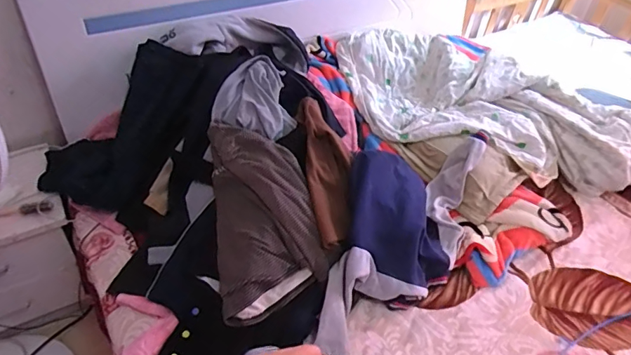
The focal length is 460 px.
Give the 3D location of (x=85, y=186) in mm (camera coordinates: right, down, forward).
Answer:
(-687, 28, 1360)

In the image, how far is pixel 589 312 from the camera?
1210mm

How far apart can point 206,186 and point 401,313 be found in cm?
59.9

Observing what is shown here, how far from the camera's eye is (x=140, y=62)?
135.6 centimetres

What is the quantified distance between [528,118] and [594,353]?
74.6cm

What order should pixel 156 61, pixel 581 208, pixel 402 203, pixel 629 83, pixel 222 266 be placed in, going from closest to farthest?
1. pixel 222 266
2. pixel 402 203
3. pixel 156 61
4. pixel 581 208
5. pixel 629 83

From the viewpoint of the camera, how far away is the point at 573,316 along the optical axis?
3.932ft

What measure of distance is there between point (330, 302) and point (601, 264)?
2.724 ft

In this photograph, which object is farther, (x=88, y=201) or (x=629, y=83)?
(x=629, y=83)

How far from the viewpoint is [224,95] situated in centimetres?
128.0

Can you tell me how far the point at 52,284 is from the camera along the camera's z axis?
4.945 ft

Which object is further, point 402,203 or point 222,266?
point 402,203

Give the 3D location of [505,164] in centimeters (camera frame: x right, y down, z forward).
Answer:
(59.7, -4.1, 144.4)

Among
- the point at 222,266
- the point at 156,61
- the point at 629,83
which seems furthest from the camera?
the point at 629,83

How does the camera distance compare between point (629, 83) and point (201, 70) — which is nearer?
point (201, 70)

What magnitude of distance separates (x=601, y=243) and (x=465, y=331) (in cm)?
57.5

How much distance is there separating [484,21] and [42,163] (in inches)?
85.41

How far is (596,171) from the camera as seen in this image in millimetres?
1492

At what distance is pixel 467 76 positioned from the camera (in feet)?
5.50

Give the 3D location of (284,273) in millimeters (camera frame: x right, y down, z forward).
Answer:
(-73, 228, 1091)

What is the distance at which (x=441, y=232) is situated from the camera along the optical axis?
1.26m

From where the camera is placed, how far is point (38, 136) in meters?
1.57

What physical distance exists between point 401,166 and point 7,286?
1.28 metres
